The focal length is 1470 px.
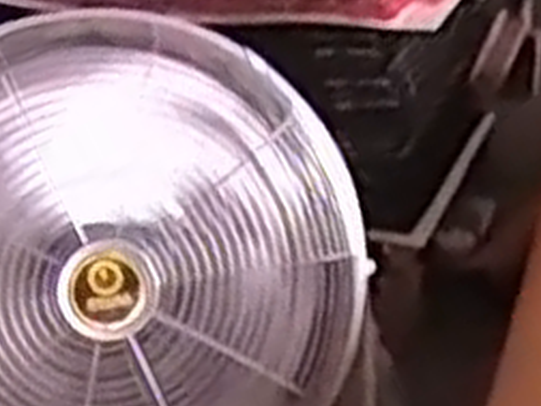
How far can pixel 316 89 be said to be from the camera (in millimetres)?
1591

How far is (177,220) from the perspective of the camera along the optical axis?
133.8 centimetres

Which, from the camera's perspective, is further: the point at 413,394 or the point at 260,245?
the point at 413,394

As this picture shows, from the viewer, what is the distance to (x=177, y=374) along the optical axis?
1.218 m

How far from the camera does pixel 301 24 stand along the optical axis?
156.6 cm

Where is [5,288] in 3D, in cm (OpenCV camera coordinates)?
(-21.2, 6.9, 116.6)

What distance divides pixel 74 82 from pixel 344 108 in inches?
17.57

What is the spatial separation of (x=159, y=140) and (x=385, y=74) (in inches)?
14.92

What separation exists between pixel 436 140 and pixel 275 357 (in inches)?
22.47

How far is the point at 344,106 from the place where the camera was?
160.1cm

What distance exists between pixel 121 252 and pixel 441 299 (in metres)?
0.574

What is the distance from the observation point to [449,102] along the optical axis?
182.8 cm

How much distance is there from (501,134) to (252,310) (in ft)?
2.774

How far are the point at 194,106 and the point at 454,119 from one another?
606 millimetres

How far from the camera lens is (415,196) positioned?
164.4cm

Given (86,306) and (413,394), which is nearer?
(86,306)

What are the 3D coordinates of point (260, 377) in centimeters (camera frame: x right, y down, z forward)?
(-0.8, 14.7, 123.8)

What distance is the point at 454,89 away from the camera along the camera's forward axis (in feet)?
6.182

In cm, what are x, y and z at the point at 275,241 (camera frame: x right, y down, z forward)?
(0.4, 3.2, 122.7)

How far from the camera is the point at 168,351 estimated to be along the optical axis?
1207 millimetres
